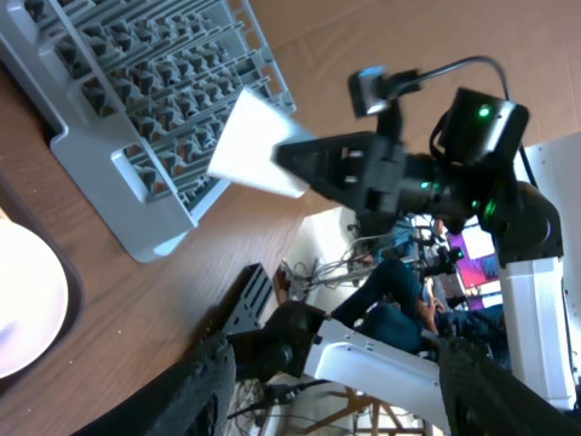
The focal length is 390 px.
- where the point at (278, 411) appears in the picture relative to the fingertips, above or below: Below
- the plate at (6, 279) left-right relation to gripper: Left
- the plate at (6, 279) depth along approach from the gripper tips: 196mm
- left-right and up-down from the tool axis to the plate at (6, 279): 273mm to the left and 115mm down
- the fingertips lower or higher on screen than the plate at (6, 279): Lower
